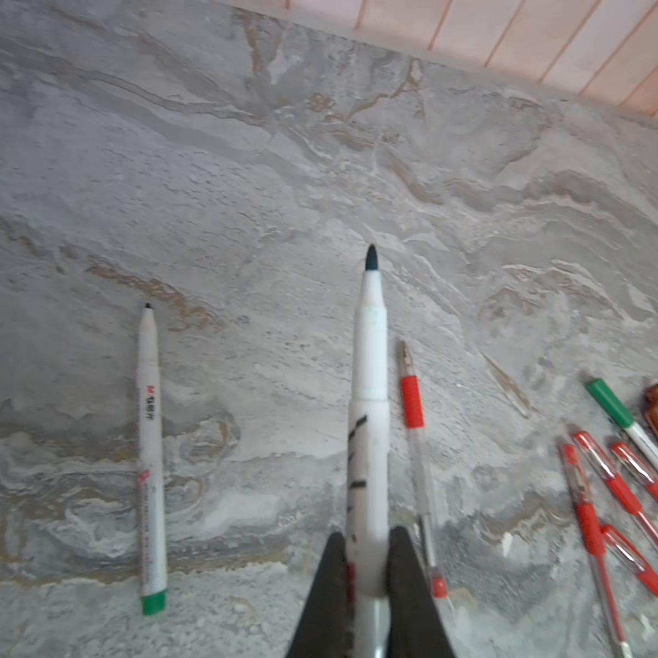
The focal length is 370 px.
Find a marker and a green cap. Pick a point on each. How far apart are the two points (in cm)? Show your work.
Marker: pixel (148, 378), depth ~ 17.8 cm
Green cap: pixel (598, 389), depth ~ 28.0 cm
Offset in the image plane ~ 28.2 cm
Depth offset = 28.0 - 17.8 = 10.2 cm
Distance = sqrt(offset in the image plane**2 + depth offset**2) = sqrt(28.2**2 + 10.2**2) = 30.0 cm
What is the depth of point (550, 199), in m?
0.339
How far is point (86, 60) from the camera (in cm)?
22.3
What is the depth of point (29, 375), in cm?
17.0
